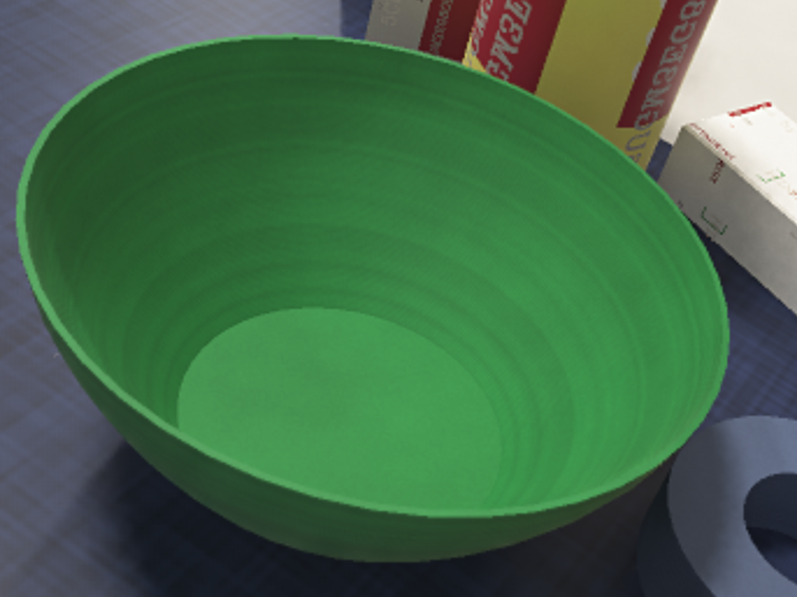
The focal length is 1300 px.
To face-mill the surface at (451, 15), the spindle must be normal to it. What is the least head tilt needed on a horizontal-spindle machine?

0°

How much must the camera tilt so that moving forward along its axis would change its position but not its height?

40°

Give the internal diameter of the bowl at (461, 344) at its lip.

12.9 cm

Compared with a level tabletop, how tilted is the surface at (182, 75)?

76°

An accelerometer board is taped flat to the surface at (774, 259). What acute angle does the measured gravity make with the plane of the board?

0°

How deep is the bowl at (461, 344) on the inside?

5.1 cm

